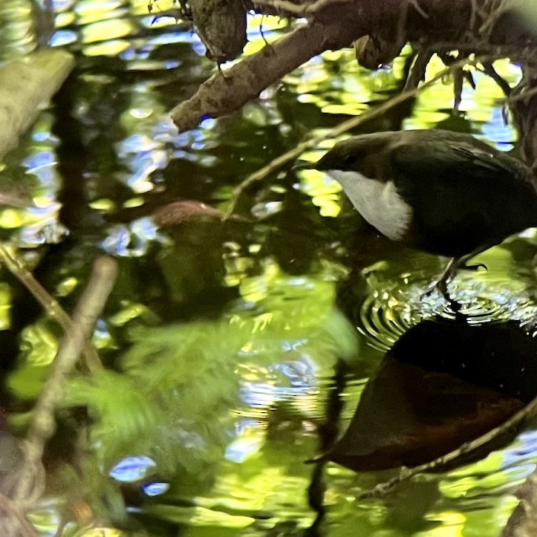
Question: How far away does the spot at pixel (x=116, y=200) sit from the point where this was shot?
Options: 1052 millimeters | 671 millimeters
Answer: 1052 millimeters

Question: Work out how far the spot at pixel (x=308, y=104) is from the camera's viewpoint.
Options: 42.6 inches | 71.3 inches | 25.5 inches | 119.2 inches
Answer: 42.6 inches

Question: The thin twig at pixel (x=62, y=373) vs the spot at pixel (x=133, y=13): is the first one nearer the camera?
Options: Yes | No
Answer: Yes

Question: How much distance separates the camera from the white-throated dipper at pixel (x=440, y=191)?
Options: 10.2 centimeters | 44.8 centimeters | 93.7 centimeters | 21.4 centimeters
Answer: 93.7 centimeters

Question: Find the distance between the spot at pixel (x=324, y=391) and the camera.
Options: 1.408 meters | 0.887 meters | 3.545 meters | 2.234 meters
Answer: 0.887 meters

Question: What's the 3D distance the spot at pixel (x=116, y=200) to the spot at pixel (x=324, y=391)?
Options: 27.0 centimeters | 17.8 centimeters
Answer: 27.0 centimeters

